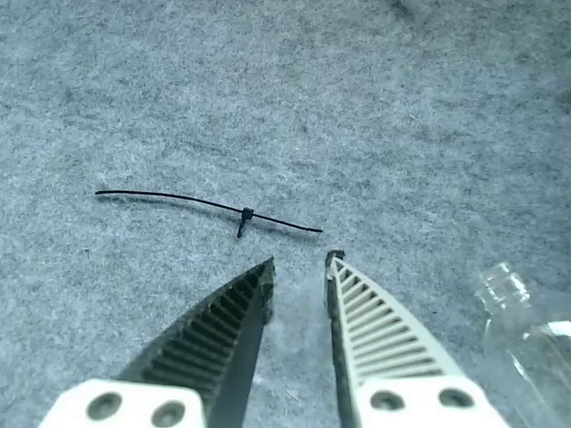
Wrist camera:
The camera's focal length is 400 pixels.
Q: Tell me the distance from the camera to the surface at column 308, row 322.
[1] 0.09 metres
[2] 0.17 metres
A: 2
Q: Camera-to-surface at column 237, row 201 range?
[1] 0.13 metres
[2] 0.19 metres
A: 2
Q: Report the depth value at the surface at column 449, row 149.
[1] 0.11 metres
[2] 0.18 metres
A: 2
Q: I'd like the distance from the camera to the surface at column 188, row 183.
[1] 0.37 metres
[2] 0.19 metres
A: 2
